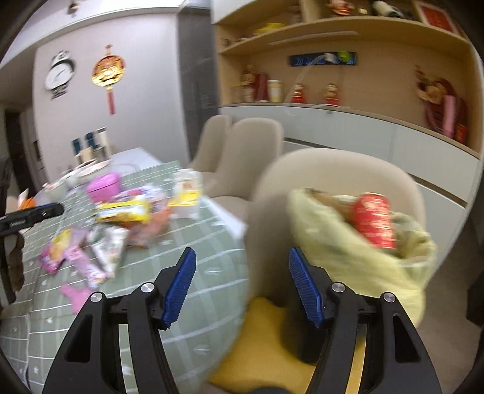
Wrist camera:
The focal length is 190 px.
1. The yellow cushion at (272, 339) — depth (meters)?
0.309
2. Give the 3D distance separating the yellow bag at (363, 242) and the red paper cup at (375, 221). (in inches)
3.0
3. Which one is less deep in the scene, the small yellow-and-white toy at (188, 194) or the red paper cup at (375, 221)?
red paper cup
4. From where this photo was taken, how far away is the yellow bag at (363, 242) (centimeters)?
14.6
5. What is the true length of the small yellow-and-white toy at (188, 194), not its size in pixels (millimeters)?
99
